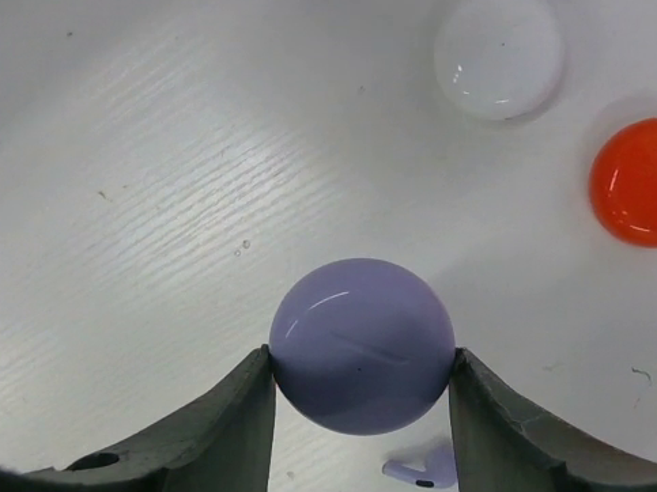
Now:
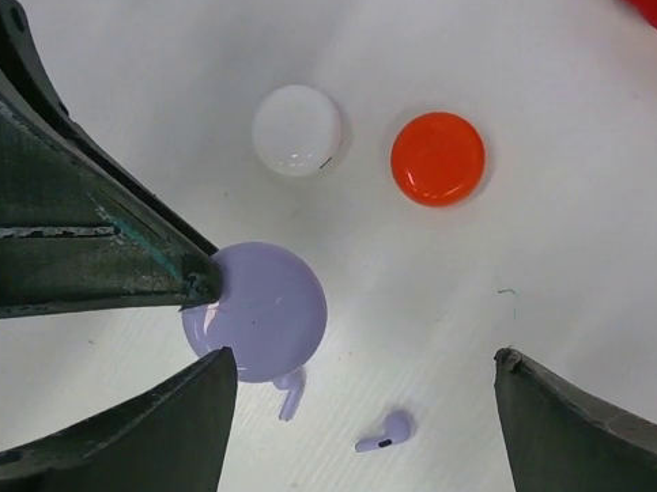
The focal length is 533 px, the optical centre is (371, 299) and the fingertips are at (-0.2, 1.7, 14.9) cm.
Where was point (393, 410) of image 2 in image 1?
[440, 446]
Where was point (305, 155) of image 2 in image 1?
[495, 97]
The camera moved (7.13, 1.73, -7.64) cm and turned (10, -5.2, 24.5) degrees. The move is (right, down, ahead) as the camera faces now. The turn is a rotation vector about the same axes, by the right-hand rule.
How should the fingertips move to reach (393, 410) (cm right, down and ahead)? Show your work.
Same point in image 1: (440, 446)
Lens distortion: small
Corrected for the turn = (440, 446) rotated by (-10, 5.2, -24.5) degrees = (575, 496)
Shift in x = 575 − 393 = 182 px
Pixels from centre = 575 − 371 = 204 px
Depth = (focal length × move right − pixels from centre × move ahead) ÷ shift = (533 × 7.13 − 204 × (-7.64)) ÷ 182 = (3800.29 − (-1558.56)) ÷ 182 = 5358.85 ÷ 182 = 29.4 cm
Right of the camera = (x − centre x) × depth ÷ focal length = (393 − 371) × 29.4 ÷ 533 = 1.2 cm
Down from the camera = (y − centre y) × depth ÷ focal length = (410 − 299) × 29.4 ÷ 533 = 6.1 cm
From the fingertips = (right, down, depth) − fingertips = (1.2, 6.1, 29.4) − (-0.2, 1.7, 14.9) = (1.4, 4.4, 14.5) cm
If I closed now, would that point be between the fingertips? no
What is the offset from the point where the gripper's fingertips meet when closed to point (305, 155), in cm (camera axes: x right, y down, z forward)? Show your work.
Same point in image 1: (495, 97)
Lens distortion: small
Corrected for the turn = (495, 97) rotated by (-10, 5.2, -24.5) degrees = (464, 151)
Shift in x = 464 − 305 = 159 px
Pixels from centre = 464 − 371 = 93 px
Depth = (focal length × move right − pixels from centre × move ahead) ÷ shift = (533 × 7.13 − 93 × (-7.64)) ÷ 159 = (3800.29 − (-710.52)) ÷ 159 = 4510.81 ÷ 159 = 28.4 cm
Right of the camera = (x − centre x) × depth ÷ focal length = (305 − 371) × 28.4 ÷ 533 = -3.5 cm
Down from the camera = (y − centre y) × depth ÷ focal length = (155 − 299) × 28.4 ÷ 533 = -7.7 cm
From the fingertips = (right, down, depth) − fingertips = (-3.5, -7.7, 28.4) − (-0.2, 1.7, 14.9) = (-3.3, -9.4, 13.5) cm
If I closed now, would that point be between the fingertips? no
